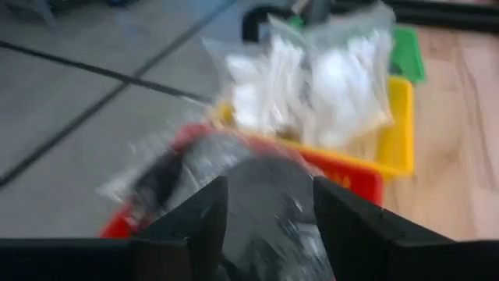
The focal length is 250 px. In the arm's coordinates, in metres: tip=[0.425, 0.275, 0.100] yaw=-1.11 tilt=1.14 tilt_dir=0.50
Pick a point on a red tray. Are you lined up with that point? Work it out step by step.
Red tray: at (355, 178)
Where the gripper would land, going straight down: (278, 271)
Error right in the image ≈ 0.058 m
Error up in the image ≈ 0.043 m
Image right, in the arm's axes = (cos(yaw), sin(yaw)) = (cos(-1.11), sin(-1.11)) = (0.445, -0.896)
Image up, in the arm's axes = (-sin(yaw), cos(yaw)) = (0.896, 0.445)
Move = error right × image right + error up × image up = 0.058 × (0.445, -0.896) + 0.043 × (0.896, 0.445) = (0.064, -0.033) m
Target = tip + move = (0.425, 0.275) + (0.064, -0.033) = (0.489, 0.242) m
Distance to move = √(0.064² + (-0.033)²) = 0.072 m
Lined up (within 0.02 m)? 0.072 ≥ 0.02, so no
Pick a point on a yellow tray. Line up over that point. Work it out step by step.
Yellow tray: at (401, 133)
Where the gripper would land, going straight down: (278, 271)
Error right in the image ≈ 0.105 m
Error up in the image ≈ 0.081 m
Image right, in the arm's axes = (cos(yaw), sin(yaw)) = (cos(-1.11), sin(-1.11)) = (0.445, -0.896)
Image up, in the arm's axes = (-sin(yaw), cos(yaw)) = (0.896, 0.445)
Move = error right × image right + error up × image up = 0.105 × (0.445, -0.896) + 0.081 × (0.896, 0.445) = (0.119, -0.058) m
Target = tip + move = (0.425, 0.275) + (0.119, -0.058) = (0.544, 0.217) m
Distance to move = √(0.119² + (-0.058)²) = 0.132 m
Lined up before moving (within 0.02 m)? 0.132 ≥ 0.02, so no
